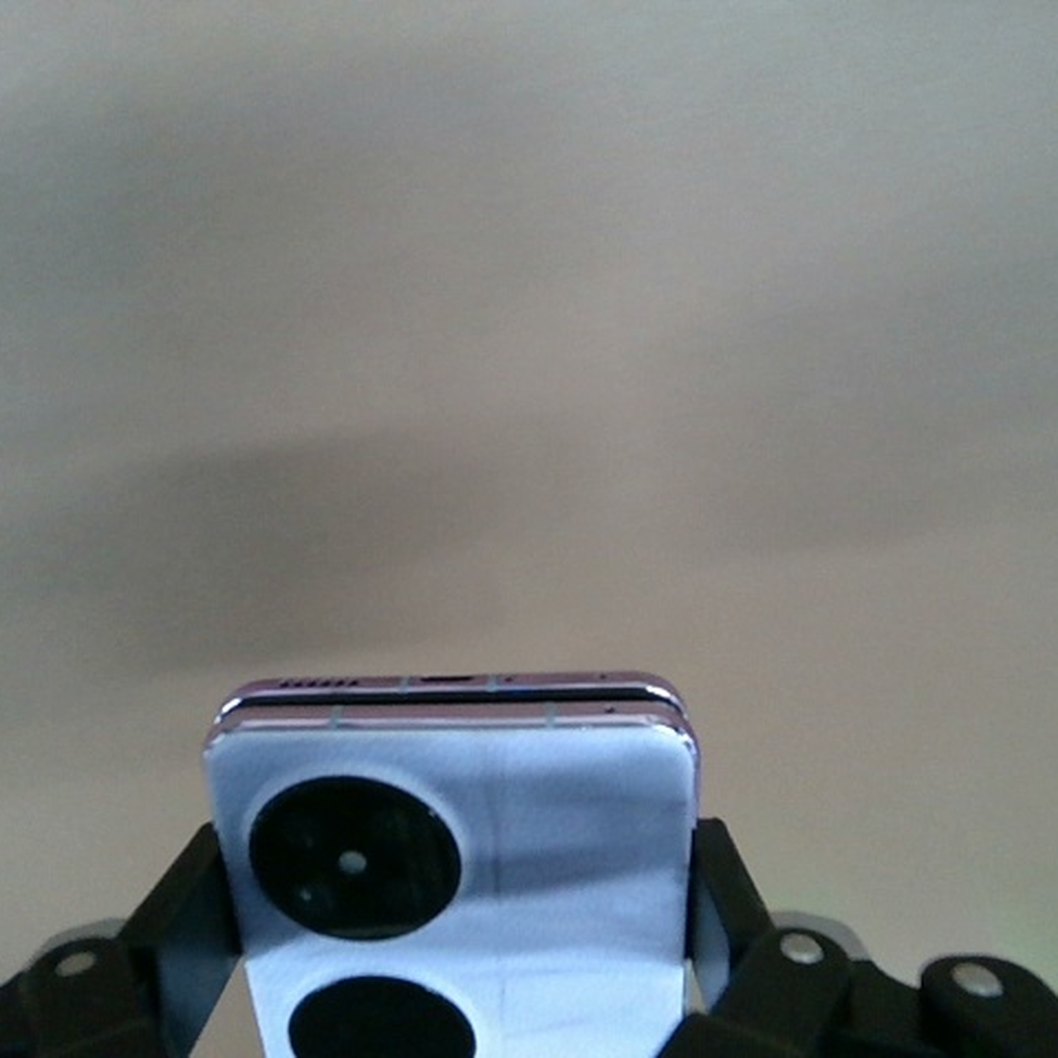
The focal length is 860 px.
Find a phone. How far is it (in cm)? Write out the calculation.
Location: (459, 849)
Edge pixels: (225, 865), (688, 865)
Apparent size = 688 - 225 = 463 px
Actual size ~ 7.3 cm
Distance = focal length * actual size / apparent size = 860 * 7.3 / 463 = 13.6 cm
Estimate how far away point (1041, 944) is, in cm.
48.7
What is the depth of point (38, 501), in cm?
30.3
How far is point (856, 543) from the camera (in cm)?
33.2
